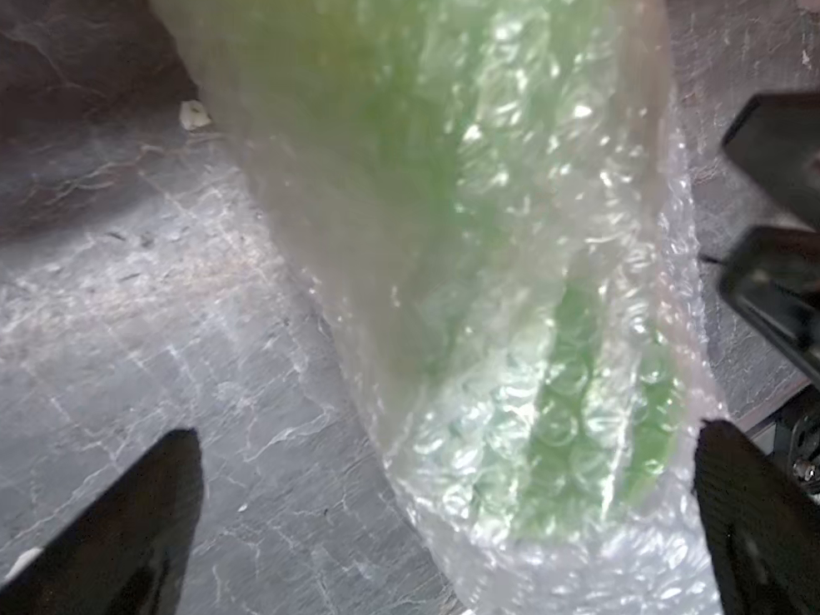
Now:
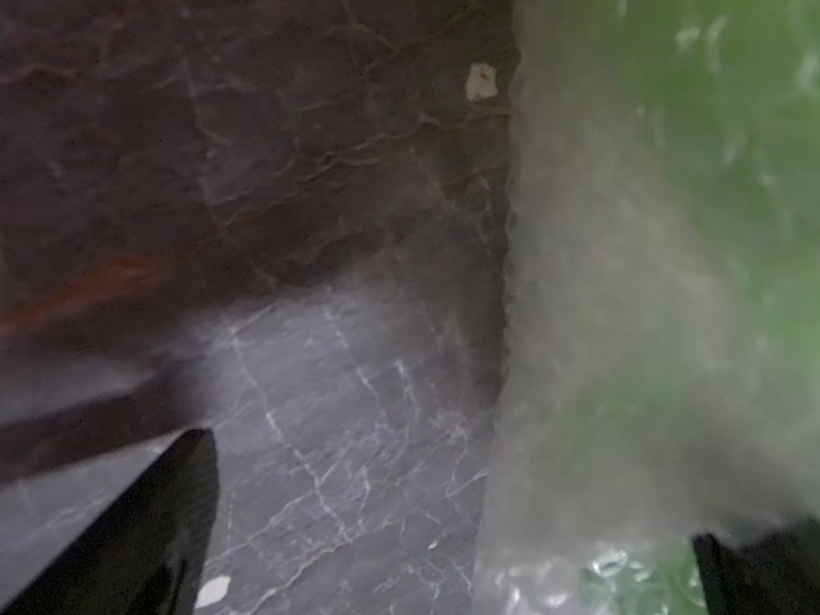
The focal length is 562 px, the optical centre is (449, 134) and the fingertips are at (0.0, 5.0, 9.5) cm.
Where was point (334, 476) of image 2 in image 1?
[128, 450]
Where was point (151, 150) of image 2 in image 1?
out of view
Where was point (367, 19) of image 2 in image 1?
[78, 79]
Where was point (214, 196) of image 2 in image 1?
out of view
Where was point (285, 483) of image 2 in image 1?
[81, 459]
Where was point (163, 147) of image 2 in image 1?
out of view
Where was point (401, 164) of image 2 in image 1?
[134, 184]
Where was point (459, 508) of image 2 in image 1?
[261, 470]
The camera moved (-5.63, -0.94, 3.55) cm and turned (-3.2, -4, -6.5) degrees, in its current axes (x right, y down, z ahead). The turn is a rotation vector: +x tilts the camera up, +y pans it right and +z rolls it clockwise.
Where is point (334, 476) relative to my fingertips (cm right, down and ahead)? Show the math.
Match in image 1: (128, 450)
Lens distortion: small
Corrected for the turn = (128, 450) rotated by (3.2, 4, 6.5) degrees = (156, 366)
Parallax in x = 156 - 334 = -178 px
Pixels from centre = 156 - 449 = -293 px
Depth = (focal length × move right - pixels from centre × move ahead) / parallax = (562 × (-5.63) - (-293) × 3.55) / (-178) = (-3164.06 - (-1040.15)) / (-178) = -2123.91 / (-178) = 11.9 cm
Right of the camera ≈ -2.4 cm
Down from the camera ≈ 6.8 cm
From the fingertips = (right, down, depth) - fingertips = (-2.4, 6.8, 11.9) - (0.0, 5.0, 9.5) = (-2.4, 1.8, 2.4) cm
Would closing now pinch that exact spot? no
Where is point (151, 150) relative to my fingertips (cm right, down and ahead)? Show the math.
Match in image 1: out of view, so can't triangulate
Depth by eye ≈ 8.4 cm
Right of the camera = (x - centre x) × depth / focal length = (151 - 449) × 8.4 / 562 = -4.5 cm
Down from the camera = (y - centre y) × depth / focal length = (150 - 134) × 8.4 / 562 = 0.2 cm
From the fingertips = (right, down, depth) - fingertips = (-4.5, 0.2, 8.4) - (0.0, 5.0, 9.5) = (-4.5, -4.8, -1.1) cm
Would closing now pinch that exact spot? no
